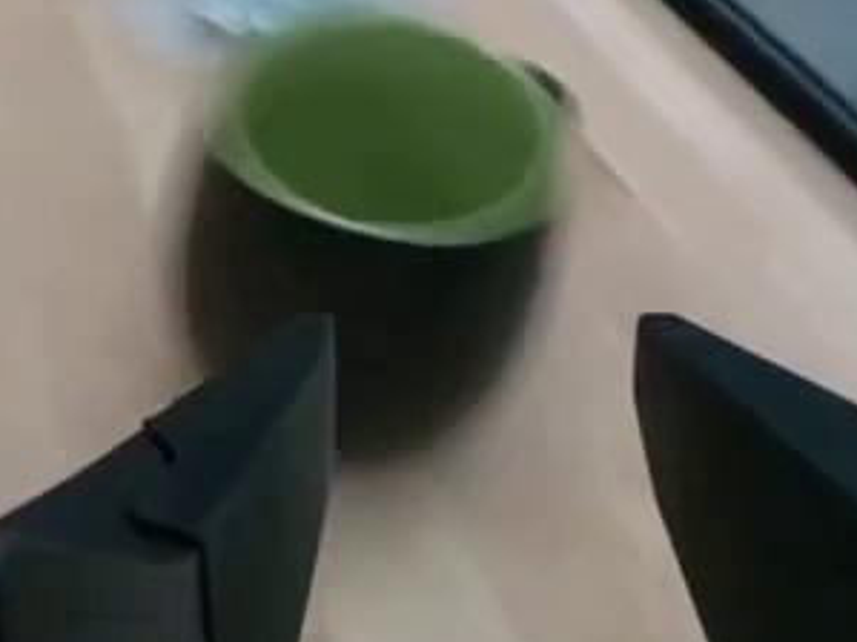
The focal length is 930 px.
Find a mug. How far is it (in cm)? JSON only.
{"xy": [376, 176], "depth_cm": 25.6}
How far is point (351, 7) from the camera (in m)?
0.431
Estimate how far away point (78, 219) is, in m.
0.313
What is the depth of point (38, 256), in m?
0.300
